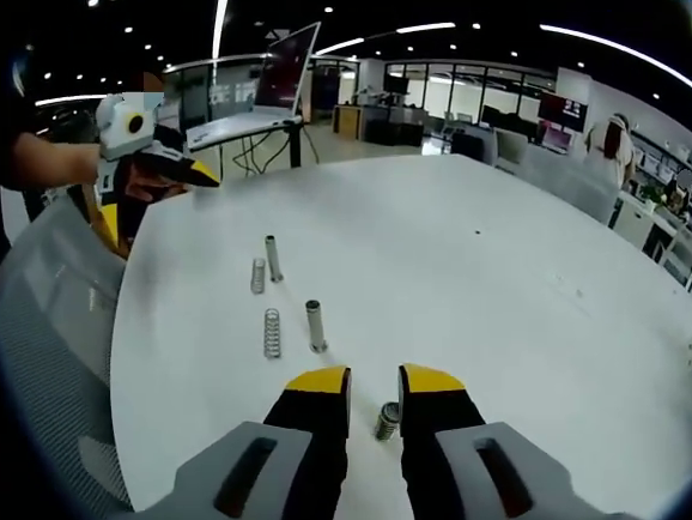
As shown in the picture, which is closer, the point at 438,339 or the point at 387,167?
the point at 438,339

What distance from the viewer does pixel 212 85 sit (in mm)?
3954

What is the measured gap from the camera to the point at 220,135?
1.448 ft

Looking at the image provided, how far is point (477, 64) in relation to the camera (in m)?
3.827

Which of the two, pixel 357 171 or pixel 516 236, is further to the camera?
pixel 357 171

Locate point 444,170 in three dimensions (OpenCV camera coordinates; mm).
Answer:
(317, -291, 746)

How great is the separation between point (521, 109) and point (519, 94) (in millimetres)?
379

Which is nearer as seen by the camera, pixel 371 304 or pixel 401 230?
pixel 371 304

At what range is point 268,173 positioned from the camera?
26.00 inches

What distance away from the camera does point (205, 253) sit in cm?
34.5

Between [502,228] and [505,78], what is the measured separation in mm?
5788

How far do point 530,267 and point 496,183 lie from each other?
0.480 m

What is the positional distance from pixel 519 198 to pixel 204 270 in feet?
2.578

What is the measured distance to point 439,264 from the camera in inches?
13.22

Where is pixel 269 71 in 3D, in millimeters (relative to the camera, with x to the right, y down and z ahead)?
(-238, -556, 577)

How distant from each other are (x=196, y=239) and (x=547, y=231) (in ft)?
2.352

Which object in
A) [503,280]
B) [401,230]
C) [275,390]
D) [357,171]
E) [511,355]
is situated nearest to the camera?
[275,390]

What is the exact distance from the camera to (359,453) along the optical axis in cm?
14.6

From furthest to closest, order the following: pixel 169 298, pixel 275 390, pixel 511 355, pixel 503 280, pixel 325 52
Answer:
pixel 325 52, pixel 503 280, pixel 169 298, pixel 511 355, pixel 275 390

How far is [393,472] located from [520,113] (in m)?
5.887

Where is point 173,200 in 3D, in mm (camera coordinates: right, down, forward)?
(-444, -148, 526)

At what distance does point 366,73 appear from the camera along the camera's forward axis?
5.016 metres

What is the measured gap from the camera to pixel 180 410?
157 millimetres
